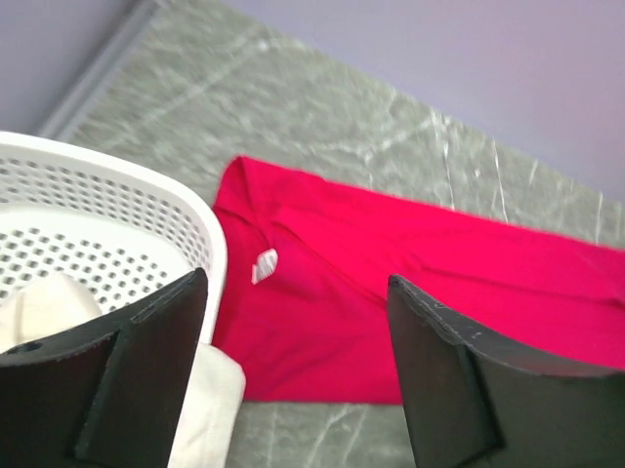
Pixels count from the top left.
Which image half, right or left, should the arm drop a lid in so it is on the other side from the part of the basket at (90, 214)?
right
Within the frame, could more equal-width items be lined up side by side to the right of the basket at (90, 214) than to its left?
yes
